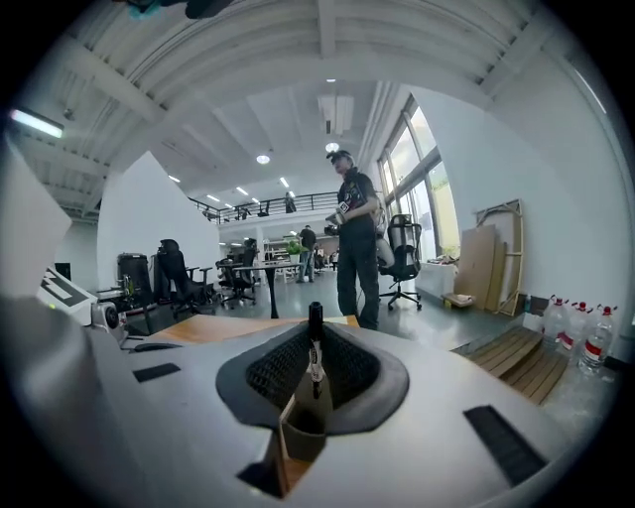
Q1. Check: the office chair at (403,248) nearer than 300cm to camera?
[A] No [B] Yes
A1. B

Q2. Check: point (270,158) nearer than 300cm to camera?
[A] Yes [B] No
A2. B

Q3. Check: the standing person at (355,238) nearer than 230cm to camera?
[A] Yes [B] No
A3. A

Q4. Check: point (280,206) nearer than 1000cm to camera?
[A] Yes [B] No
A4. A

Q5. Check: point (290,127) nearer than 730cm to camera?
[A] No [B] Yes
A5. B

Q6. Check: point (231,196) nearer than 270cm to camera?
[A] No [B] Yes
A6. A

